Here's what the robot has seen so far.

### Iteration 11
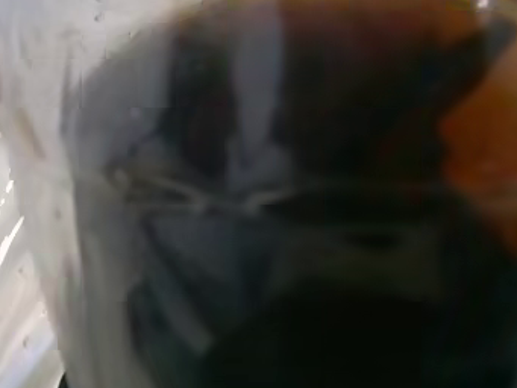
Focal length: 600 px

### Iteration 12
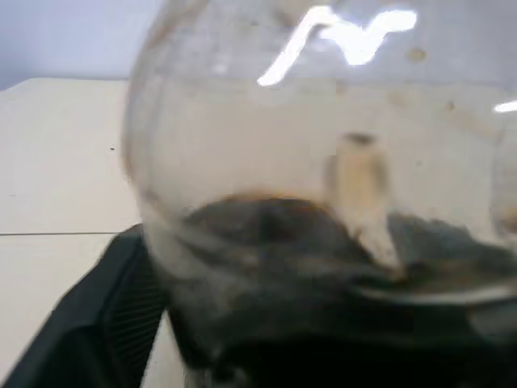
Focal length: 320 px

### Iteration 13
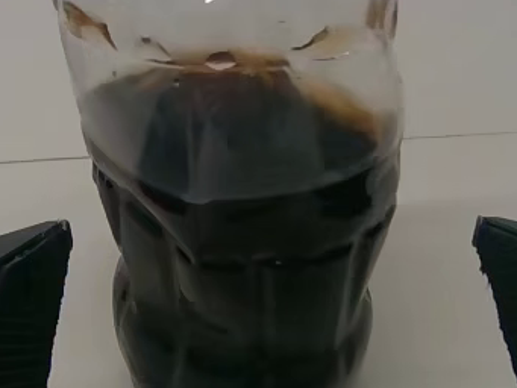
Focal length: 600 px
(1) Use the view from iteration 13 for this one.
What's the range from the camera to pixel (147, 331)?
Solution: I'd say 5.4 in.
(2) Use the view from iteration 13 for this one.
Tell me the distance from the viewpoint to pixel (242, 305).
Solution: Looks like 4.7 in.
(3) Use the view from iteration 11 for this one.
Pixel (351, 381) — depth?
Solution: I'd say 2.6 in.
